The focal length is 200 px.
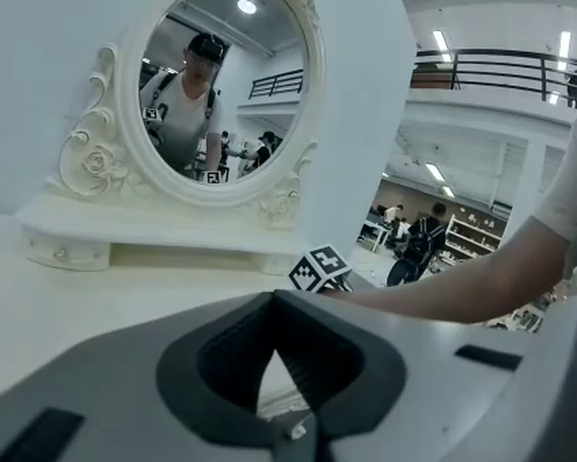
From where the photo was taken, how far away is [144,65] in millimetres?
275

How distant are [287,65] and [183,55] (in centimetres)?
30.7

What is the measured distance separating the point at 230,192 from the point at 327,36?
584 mm

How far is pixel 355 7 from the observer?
18.31 inches

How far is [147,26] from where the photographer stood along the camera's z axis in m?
0.224

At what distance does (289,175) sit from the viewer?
0.624 m

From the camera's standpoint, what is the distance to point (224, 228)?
21.40 inches

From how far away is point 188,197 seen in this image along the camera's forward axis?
459mm

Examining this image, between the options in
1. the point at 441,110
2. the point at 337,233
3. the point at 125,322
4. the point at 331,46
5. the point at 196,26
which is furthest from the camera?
the point at 441,110

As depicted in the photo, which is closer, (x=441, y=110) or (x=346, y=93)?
(x=346, y=93)

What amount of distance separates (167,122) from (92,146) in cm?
17.3

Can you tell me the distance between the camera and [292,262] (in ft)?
2.042

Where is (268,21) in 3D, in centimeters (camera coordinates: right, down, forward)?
(-4.5, -56.9, 38.2)

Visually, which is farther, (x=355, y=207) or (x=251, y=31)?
(x=355, y=207)

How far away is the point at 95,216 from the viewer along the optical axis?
30.8cm

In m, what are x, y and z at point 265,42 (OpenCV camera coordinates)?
(-0.056, -0.519, 0.421)

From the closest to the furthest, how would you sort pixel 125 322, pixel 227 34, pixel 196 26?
pixel 125 322 < pixel 196 26 < pixel 227 34

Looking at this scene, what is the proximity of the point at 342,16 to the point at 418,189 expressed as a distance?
512.3 centimetres

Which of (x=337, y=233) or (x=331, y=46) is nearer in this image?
(x=331, y=46)

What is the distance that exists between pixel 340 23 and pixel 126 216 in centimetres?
85.4

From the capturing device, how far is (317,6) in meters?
0.392

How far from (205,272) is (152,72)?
48.3 cm

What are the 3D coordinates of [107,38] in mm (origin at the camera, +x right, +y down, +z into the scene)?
(-344, -349, 194)
